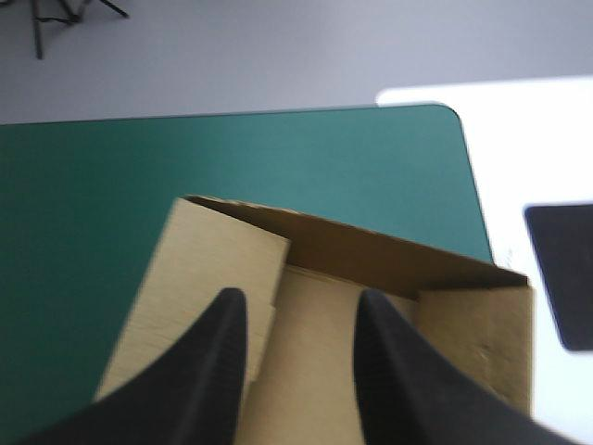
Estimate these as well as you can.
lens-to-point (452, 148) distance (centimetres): 53
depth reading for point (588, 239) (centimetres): 47
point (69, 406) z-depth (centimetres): 44
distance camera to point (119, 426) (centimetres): 6
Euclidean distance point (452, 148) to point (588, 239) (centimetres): 17
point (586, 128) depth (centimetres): 54
